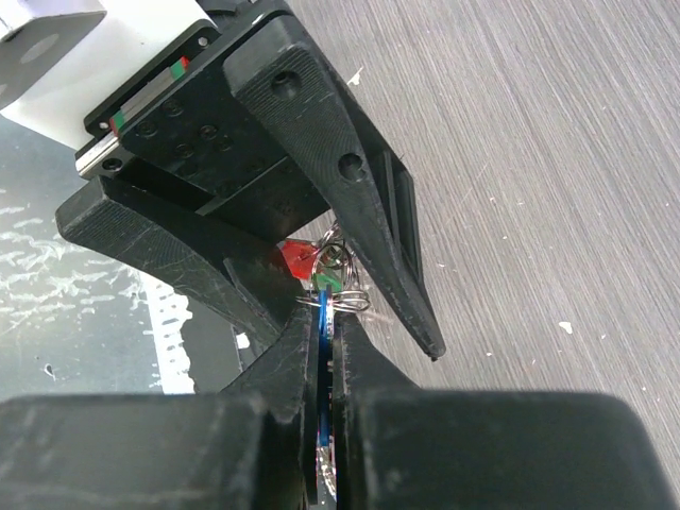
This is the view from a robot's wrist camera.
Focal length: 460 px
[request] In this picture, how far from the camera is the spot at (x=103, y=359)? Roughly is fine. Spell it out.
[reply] Three hundred eighty-one millimetres
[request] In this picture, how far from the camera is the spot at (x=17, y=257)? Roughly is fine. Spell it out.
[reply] Four hundred thirteen millimetres
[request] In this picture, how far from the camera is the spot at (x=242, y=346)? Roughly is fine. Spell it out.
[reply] Three hundred seventy-three millimetres
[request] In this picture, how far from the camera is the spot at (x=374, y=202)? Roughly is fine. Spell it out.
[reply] One hundred forty-five millimetres
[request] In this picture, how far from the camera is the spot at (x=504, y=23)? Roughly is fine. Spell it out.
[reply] Four hundred twenty-seven millimetres
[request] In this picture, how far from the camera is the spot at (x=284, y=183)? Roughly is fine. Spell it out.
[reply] One hundred seventy-four millimetres
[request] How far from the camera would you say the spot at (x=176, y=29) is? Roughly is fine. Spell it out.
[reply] One hundred twenty-five millimetres
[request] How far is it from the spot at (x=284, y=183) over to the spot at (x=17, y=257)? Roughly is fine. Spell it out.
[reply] Three hundred sixty-four millimetres
